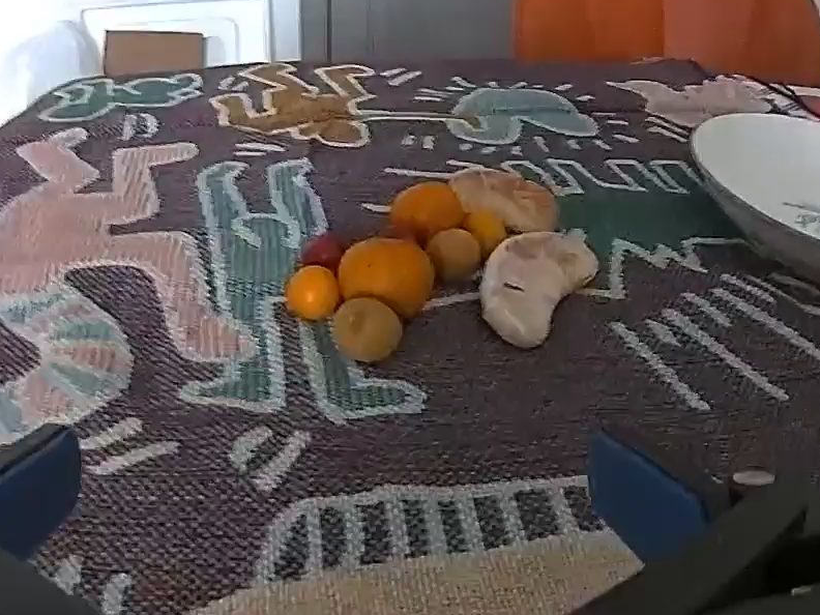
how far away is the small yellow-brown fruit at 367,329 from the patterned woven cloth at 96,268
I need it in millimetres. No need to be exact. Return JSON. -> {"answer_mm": 146}
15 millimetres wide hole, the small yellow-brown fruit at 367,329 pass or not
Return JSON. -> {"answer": false}
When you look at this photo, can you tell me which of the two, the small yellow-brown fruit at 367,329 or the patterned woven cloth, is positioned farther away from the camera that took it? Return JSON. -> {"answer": "patterned woven cloth"}
